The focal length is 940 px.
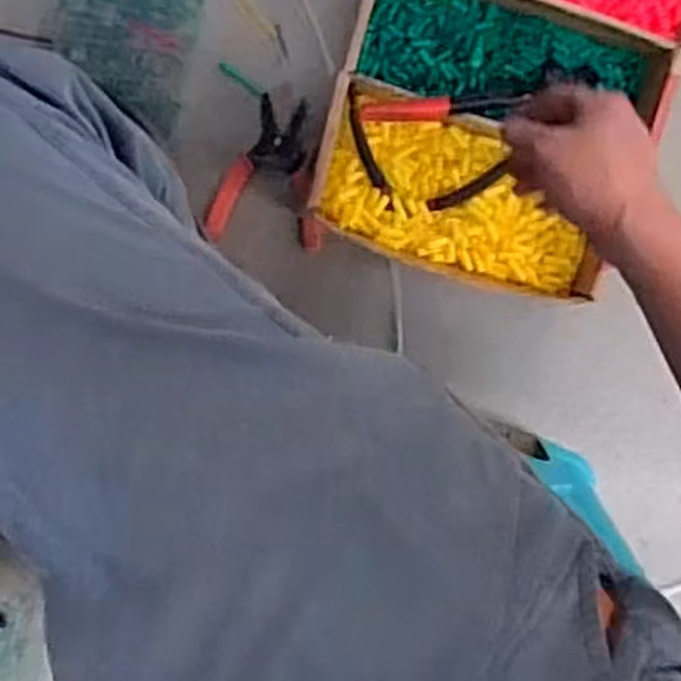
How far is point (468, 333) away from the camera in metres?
0.982

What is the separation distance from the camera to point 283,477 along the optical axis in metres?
0.377

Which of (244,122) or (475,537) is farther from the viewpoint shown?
(244,122)

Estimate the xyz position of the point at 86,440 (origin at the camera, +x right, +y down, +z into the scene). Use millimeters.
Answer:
(-103, 40, 392)

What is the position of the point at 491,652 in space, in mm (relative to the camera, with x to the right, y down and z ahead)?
(60, 122, 374)

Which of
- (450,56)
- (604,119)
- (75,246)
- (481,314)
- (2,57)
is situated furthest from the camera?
(481,314)

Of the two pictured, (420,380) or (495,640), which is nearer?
(495,640)

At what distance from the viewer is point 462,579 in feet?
1.249

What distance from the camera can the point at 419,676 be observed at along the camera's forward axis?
373 millimetres

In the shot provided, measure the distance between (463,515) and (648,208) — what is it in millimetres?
199

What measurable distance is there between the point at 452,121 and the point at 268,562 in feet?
1.902

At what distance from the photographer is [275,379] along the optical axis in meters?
0.383

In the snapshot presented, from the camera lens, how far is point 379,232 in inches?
34.07

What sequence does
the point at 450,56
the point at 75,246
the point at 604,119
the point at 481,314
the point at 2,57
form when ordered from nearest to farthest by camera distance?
the point at 75,246
the point at 2,57
the point at 604,119
the point at 450,56
the point at 481,314

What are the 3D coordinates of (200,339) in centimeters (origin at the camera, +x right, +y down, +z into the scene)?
(-5.6, -0.1, 37.9)

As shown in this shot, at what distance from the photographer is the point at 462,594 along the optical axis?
37.9 cm

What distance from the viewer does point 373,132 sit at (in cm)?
86.3

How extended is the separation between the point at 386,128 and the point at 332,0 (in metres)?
0.152

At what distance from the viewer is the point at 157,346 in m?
0.374

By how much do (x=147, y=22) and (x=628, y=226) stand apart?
0.594 metres

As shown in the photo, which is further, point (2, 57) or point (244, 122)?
point (244, 122)

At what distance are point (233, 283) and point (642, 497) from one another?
0.675 meters
